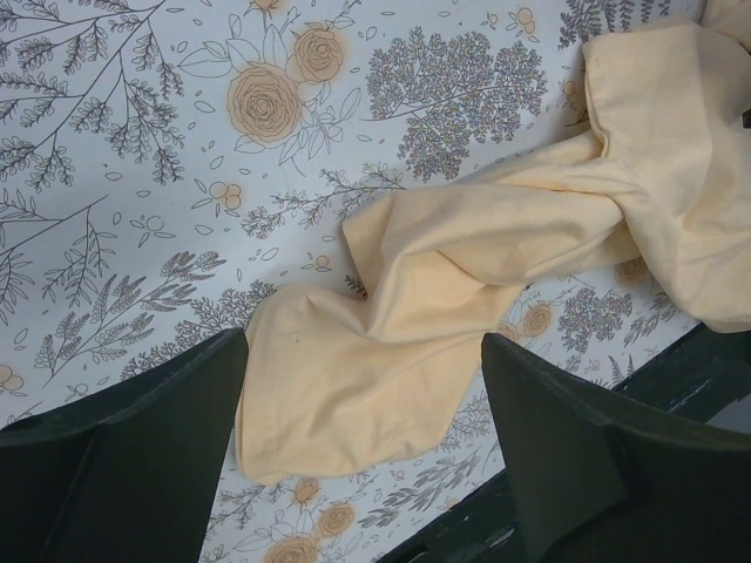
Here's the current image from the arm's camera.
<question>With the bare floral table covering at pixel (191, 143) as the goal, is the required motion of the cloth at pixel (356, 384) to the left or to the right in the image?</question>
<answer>Left.</answer>
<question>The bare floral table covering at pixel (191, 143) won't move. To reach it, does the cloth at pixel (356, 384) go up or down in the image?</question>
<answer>Up.</answer>
